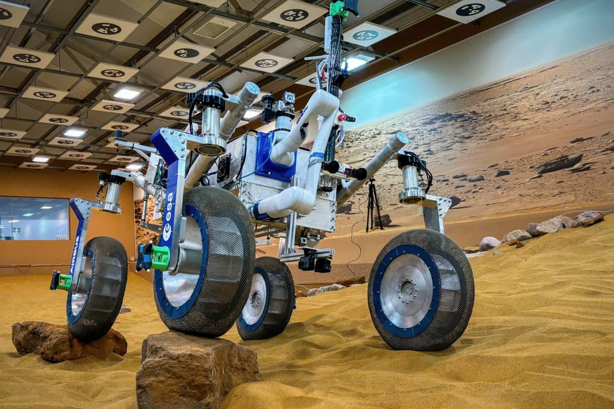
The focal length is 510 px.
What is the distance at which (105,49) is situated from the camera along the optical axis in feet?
29.8

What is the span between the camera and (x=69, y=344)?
328 centimetres

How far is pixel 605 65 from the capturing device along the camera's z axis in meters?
6.31

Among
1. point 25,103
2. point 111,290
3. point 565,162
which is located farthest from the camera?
point 25,103

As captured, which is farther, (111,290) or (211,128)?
(111,290)

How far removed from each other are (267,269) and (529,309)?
200 cm

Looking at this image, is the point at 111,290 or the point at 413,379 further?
the point at 111,290

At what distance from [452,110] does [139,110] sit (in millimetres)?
7076

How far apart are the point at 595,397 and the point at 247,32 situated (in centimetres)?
783

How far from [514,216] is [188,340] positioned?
18.4 ft

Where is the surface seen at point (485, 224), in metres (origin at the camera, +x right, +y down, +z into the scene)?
(2.46, 0.28, 7.05)

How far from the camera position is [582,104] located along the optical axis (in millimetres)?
6486

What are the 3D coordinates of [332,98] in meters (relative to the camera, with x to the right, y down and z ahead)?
(0.14, -0.59, 2.80)

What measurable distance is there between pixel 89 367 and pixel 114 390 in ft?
3.16

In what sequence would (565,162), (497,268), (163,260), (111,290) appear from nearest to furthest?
(163,260), (111,290), (497,268), (565,162)

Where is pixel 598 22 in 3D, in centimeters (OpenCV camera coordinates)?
(371, -232, 645)

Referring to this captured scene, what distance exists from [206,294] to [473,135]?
6445mm

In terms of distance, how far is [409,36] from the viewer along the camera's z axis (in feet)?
28.2

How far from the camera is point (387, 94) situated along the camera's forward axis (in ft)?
29.8

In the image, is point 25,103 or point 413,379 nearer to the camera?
point 413,379

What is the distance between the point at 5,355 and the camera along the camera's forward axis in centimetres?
356

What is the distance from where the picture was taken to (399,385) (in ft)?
7.20

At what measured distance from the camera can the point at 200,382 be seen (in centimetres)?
194
